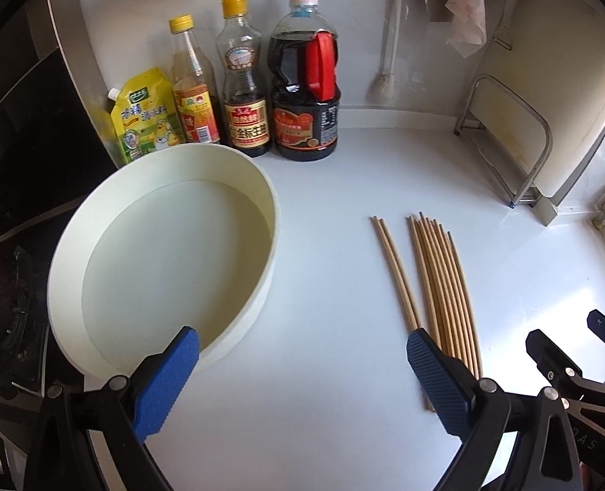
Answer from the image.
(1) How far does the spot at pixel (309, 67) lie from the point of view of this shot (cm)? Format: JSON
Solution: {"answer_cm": 27.3}
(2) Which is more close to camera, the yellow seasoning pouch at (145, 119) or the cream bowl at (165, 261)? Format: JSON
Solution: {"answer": "cream bowl"}
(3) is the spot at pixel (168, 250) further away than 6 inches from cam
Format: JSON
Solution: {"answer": true}
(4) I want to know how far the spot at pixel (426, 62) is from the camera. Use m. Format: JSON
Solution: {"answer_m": 0.332}
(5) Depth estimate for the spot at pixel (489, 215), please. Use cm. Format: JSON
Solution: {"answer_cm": 32.4}
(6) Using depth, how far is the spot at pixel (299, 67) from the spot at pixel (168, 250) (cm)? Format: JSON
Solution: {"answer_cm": 27.5}
